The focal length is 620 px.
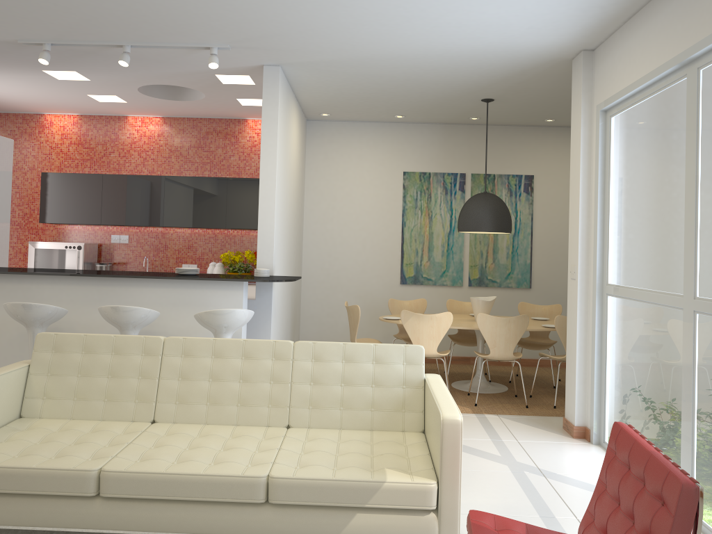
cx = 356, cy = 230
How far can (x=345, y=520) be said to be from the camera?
2808mm

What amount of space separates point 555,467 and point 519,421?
3.74 ft

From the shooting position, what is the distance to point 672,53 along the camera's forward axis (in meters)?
3.75

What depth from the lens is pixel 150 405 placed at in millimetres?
3588

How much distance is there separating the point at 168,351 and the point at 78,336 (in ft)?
1.84

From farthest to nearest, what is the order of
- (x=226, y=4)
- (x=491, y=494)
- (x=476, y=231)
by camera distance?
(x=476, y=231)
(x=226, y=4)
(x=491, y=494)

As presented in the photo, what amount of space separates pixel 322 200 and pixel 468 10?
4.25 meters

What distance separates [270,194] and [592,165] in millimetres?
2845

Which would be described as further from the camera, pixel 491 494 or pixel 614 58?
pixel 614 58

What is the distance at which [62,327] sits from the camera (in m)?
5.14

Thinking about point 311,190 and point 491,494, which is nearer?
point 491,494

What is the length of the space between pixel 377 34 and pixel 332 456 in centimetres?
325

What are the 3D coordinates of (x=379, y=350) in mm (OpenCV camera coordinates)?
(139, 716, 3670)

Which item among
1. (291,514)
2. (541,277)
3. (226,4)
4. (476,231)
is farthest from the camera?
(541,277)

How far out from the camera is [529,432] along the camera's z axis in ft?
16.9

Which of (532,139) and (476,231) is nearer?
(476,231)

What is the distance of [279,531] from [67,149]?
7.02m

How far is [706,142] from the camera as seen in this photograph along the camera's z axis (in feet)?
11.3

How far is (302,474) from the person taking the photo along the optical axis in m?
2.85

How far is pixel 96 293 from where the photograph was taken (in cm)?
514

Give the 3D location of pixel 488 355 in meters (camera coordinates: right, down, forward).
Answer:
(1.29, 1.22, 6.01)

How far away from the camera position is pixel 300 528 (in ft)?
9.22

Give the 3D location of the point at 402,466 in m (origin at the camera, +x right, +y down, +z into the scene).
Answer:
(0.23, 1.15, 3.01)
